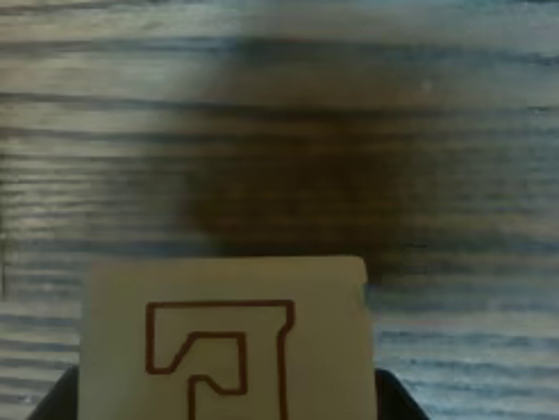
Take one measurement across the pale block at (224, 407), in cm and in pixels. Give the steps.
Actual size: about 3.1 cm
Edge pixels: (80, 407), (376, 407)
Apparent size = 376 - 80 = 296 px
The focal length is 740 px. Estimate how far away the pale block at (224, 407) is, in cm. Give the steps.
Depth = focal length * actual size / apparent size = 740 * 3.1 / 296 = 7.8 cm
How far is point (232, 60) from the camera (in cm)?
12.3
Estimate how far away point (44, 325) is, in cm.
13.4
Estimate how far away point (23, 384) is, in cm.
13.7
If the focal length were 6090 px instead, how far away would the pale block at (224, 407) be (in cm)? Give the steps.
Depth = focal length * actual size / apparent size = 6090 * 3.1 / 296 = 63.8 cm
